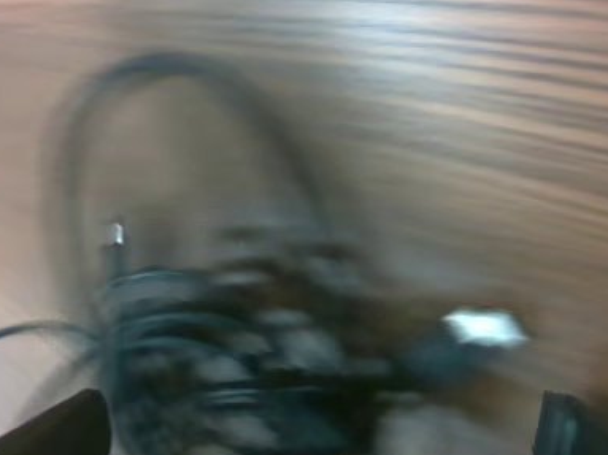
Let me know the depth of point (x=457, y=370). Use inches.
~4.4 in.
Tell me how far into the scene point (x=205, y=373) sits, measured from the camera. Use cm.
~14.9 cm.
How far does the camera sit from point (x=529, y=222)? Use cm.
~9.7 cm.
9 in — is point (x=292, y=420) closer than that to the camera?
Yep.
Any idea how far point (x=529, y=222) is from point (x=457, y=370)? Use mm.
~37 mm.
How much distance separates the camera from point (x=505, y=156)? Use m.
~0.097 m.
